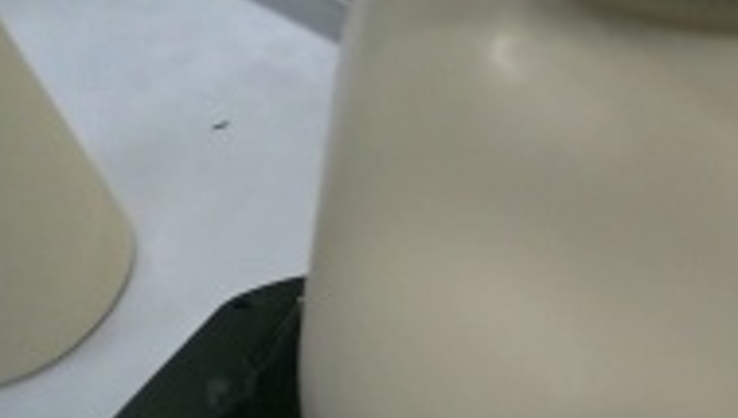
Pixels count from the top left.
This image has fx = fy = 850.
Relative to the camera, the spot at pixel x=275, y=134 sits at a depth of 30.7 cm.
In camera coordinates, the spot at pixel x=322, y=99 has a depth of 31.4 cm.
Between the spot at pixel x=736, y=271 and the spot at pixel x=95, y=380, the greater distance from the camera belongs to the spot at pixel x=95, y=380.
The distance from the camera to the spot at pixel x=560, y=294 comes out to 6.2 cm.
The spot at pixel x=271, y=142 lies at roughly 30.5 cm from the camera.
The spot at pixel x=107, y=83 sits 33.8 cm from the camera.
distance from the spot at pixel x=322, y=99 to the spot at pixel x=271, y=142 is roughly 2.5 cm
